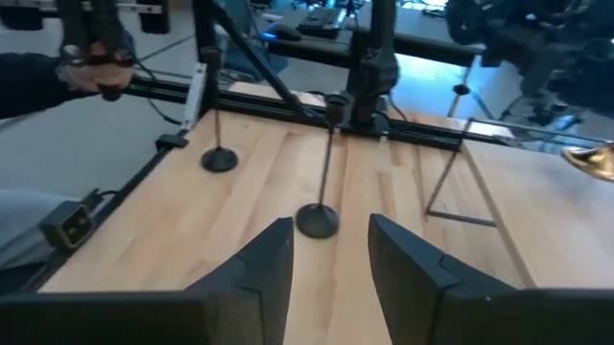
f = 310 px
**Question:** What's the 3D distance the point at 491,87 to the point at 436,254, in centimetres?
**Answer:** 423.7

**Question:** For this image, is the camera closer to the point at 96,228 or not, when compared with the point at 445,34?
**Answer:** yes

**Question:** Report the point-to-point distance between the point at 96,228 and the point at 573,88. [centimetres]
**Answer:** 61.8

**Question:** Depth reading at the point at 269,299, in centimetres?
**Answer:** 6.1

